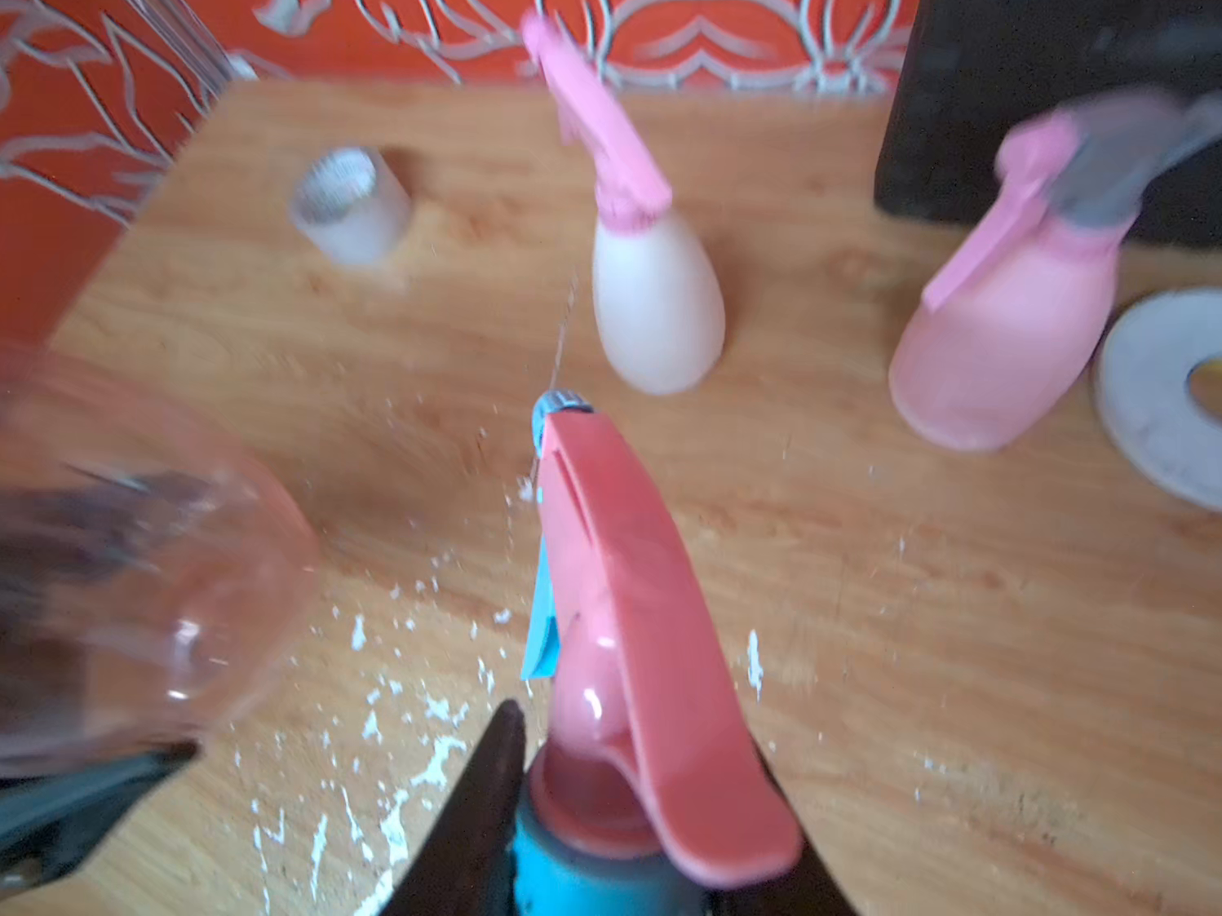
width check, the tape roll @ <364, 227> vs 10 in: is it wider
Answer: No.
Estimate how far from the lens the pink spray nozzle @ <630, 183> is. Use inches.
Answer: The pink spray nozzle @ <630, 183> sits about 9.0 in away.
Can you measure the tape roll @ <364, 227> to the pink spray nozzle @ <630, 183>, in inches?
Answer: Around 13.3 in.
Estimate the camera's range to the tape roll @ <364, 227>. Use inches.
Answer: Around 18.7 in.
